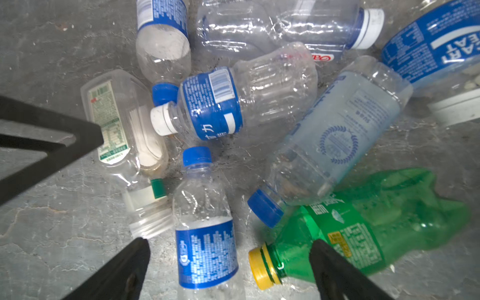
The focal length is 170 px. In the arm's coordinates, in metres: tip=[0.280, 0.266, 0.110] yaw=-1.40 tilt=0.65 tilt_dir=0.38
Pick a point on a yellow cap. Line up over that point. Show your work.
Yellow cap: at (259, 254)
Going straight down, the gripper lands at: (241, 213)
Error right in the image ≈ 0.019 m
Error up in the image ≈ -0.026 m
Image right, in the arm's axes = (cos(yaw), sin(yaw)) = (cos(-1.40), sin(-1.40)) = (0.170, -0.985)
Image up, in the arm's axes = (-sin(yaw), cos(yaw)) = (0.985, 0.170)
Move = error right × image right + error up × image up = 0.019 × (0.170, -0.985) + (-0.026) × (0.985, 0.170) = (-0.022, -0.023) m
Target = tip + move = (0.280, 0.266) + (-0.022, -0.023) = (0.258, 0.243) m
Length of the move = √((-0.022)² + (-0.023)²) = 0.032 m
Lined up before the move (within 0.02 m)? 0.032 ≥ 0.02, so no
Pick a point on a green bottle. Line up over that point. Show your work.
Green bottle: at (389, 217)
Going straight down, the gripper lands at: (241, 213)
Error right in the image ≈ 0.112 m
Error up in the image ≈ 0.010 m, ignoring height (the point only appears below the landing spot because of the viewpoint)
Image right, in the arm's axes = (cos(yaw), sin(yaw)) = (cos(-1.40), sin(-1.40)) = (0.170, -0.985)
Image up, in the arm's axes = (-sin(yaw), cos(yaw)) = (0.985, 0.170)
Move = error right × image right + error up × image up = 0.112 × (0.170, -0.985) + 0.010 × (0.985, 0.170) = (0.029, -0.109) m
Target = tip + move = (0.280, 0.266) + (0.029, -0.109) = (0.309, 0.157) m
Length of the move = √(0.029² + (-0.109)²) = 0.113 m
Lined up before the move (within 0.02 m)? 0.113 ≥ 0.02, so no
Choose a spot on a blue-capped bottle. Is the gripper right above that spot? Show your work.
Blue-capped bottle: at (164, 56)
Going straight down, the gripper lands at: (241, 213)
Error right in the image ≈ -0.074 m
Error up in the image ≈ 0.154 m
Image right, in the arm's axes = (cos(yaw), sin(yaw)) = (cos(-1.40), sin(-1.40)) = (0.170, -0.985)
Image up, in the arm's axes = (-sin(yaw), cos(yaw)) = (0.985, 0.170)
Move = error right × image right + error up × image up = -0.074 × (0.170, -0.985) + 0.154 × (0.985, 0.170) = (0.139, 0.099) m
Target = tip + move = (0.280, 0.266) + (0.139, 0.099) = (0.419, 0.365) m
Length of the move = √(0.139² + 0.099²) = 0.171 m
Lined up (within 0.02 m)? 0.171 ≥ 0.02, so no
